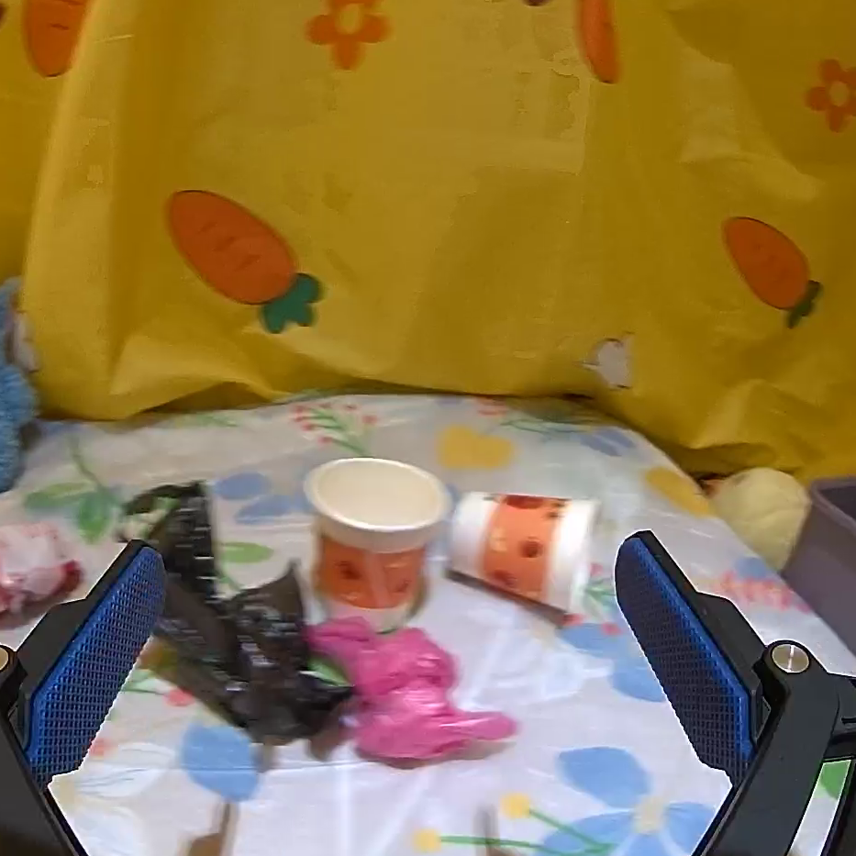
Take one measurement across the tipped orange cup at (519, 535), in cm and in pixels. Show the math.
Physical size ≈ 6.0 cm
Endpoints: (507, 594), (529, 494)
Apparent size = sqrt((529 - 507)^2 + (594 - 494)^2) = 102 px
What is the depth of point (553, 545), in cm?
29.0
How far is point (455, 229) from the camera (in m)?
0.422
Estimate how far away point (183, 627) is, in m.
0.214
